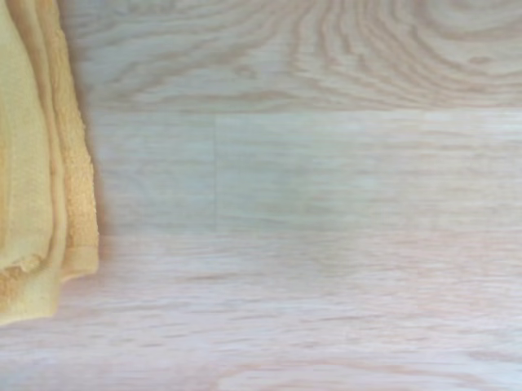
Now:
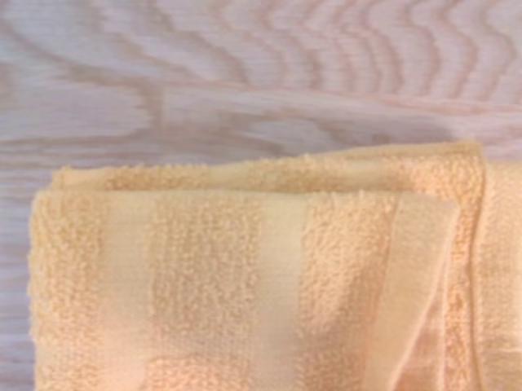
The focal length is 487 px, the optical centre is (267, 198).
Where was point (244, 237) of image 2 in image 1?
out of view
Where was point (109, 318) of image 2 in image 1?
out of view
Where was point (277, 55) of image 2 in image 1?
out of view
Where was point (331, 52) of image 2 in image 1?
out of view
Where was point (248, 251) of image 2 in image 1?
out of view
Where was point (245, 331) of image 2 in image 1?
out of view
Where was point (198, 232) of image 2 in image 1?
out of view
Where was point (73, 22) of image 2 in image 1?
out of view
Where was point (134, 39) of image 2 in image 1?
out of view
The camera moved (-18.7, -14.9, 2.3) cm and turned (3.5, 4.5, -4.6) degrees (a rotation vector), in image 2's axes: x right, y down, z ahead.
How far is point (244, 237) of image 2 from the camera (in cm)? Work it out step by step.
In image 1: out of view, so can't triangulate
Estimated depth ≈ 15.1 cm
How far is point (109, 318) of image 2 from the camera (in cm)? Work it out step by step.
In image 1: out of view, so can't triangulate
Estimated depth ≈ 15.0 cm
